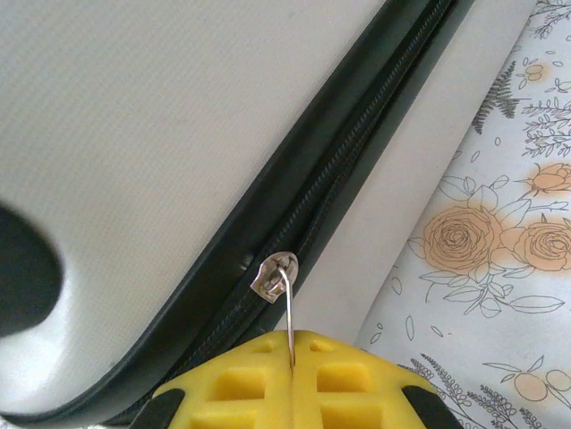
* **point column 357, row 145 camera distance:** 10.8 centimetres.
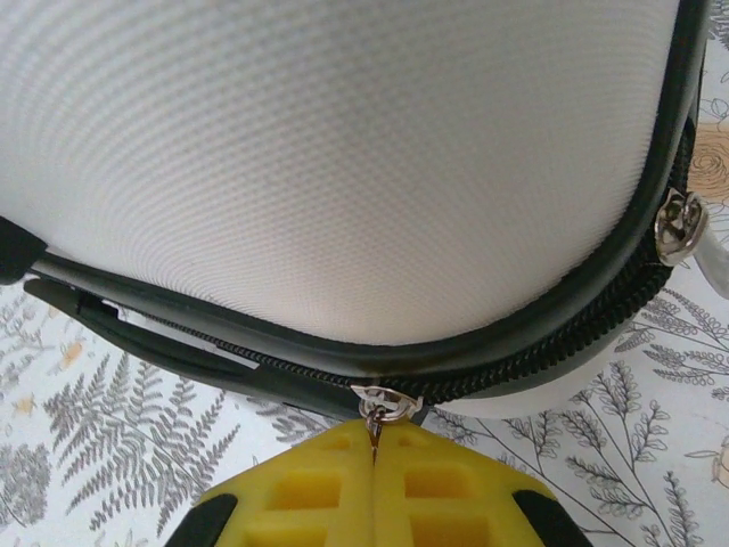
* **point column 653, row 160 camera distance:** 7.3 centimetres.
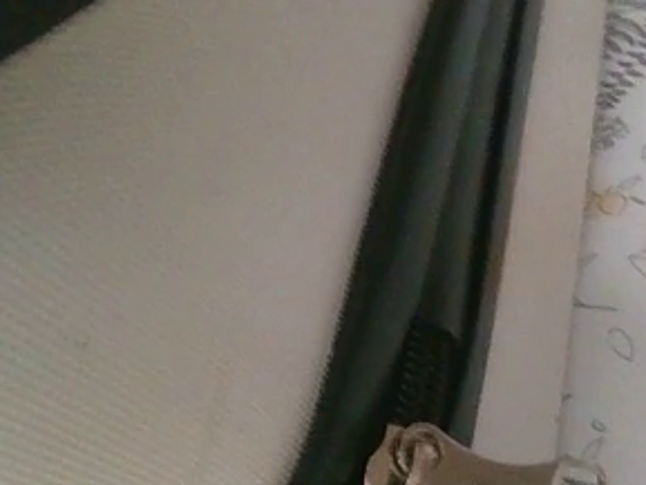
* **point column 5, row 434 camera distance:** 9.0 centimetres.
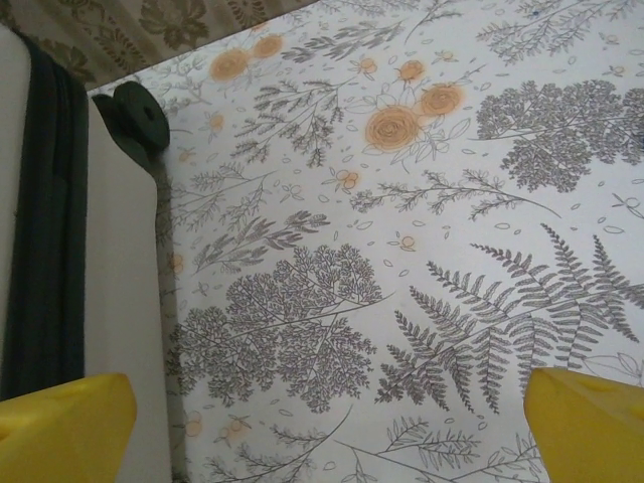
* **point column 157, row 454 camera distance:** 22.8 centimetres.
